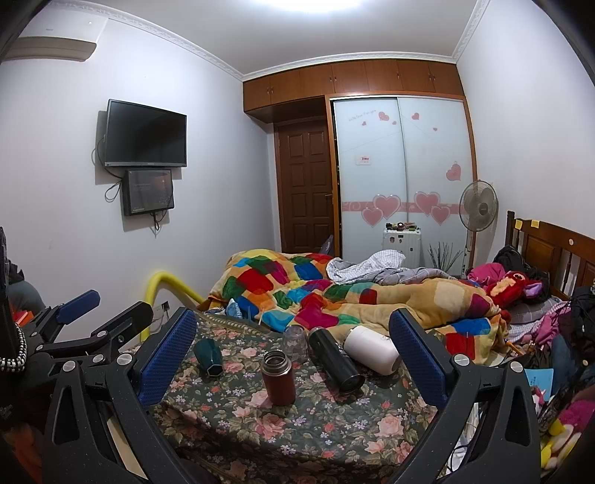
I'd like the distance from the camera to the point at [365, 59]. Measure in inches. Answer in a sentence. From where the picture was taken, the point at [365, 59] is about 71.5 inches away.
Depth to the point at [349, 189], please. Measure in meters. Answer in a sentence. Relative to the camera, the point at [349, 189] sits at a depth of 2.306 meters.
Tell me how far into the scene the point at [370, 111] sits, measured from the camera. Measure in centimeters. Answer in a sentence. From where the picture was taken, the point at [370, 111] is about 201.9 centimeters away.
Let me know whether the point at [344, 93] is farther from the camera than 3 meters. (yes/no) No.
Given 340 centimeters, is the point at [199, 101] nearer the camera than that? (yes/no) Yes.
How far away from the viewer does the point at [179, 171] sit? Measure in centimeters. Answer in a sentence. Relative to the camera, the point at [179, 171] sits at a depth of 165.1 centimeters.
